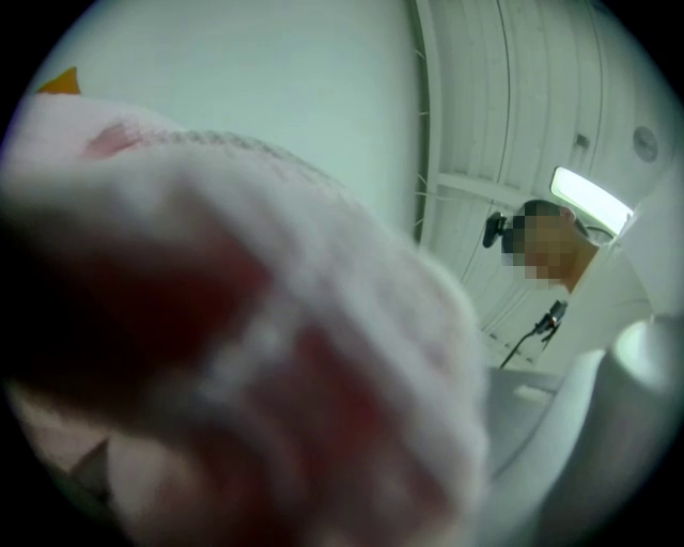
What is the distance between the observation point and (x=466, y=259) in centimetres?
178.9

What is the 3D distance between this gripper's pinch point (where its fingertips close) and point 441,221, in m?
2.164

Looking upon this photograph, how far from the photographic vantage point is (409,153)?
131.5cm

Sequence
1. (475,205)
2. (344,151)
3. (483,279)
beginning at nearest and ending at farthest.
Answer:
(344,151), (475,205), (483,279)

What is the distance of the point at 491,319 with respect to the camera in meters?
1.886

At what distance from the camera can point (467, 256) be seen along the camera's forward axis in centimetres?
176.8

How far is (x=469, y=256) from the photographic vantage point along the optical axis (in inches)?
68.52

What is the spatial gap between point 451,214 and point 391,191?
0.835m

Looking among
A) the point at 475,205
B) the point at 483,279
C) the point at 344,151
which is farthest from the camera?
the point at 483,279

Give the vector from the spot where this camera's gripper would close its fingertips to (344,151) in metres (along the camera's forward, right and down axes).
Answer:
(0.845, -0.018, -0.890)

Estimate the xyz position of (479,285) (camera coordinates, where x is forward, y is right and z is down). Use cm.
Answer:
(181.2, 179.1, 17.5)

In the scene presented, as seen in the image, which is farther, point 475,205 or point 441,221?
point 441,221

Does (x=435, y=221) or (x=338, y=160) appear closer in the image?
(x=338, y=160)

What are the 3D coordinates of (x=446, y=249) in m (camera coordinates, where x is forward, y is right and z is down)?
(1.954, 1.340, -0.314)

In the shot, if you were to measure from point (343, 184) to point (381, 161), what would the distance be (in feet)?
1.447

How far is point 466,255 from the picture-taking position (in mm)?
1771

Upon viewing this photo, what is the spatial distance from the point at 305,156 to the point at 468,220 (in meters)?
1.772

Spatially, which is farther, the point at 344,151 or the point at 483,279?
the point at 483,279

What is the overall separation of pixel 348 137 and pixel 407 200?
39.01 inches

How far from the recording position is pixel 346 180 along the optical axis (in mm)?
1094

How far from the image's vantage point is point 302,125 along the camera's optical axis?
697mm

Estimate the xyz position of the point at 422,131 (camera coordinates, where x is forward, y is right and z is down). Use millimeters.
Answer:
(1248, 783, -1446)

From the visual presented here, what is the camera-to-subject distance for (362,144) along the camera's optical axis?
1.009 m

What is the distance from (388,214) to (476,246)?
1.151m

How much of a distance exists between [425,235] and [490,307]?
140.2 centimetres
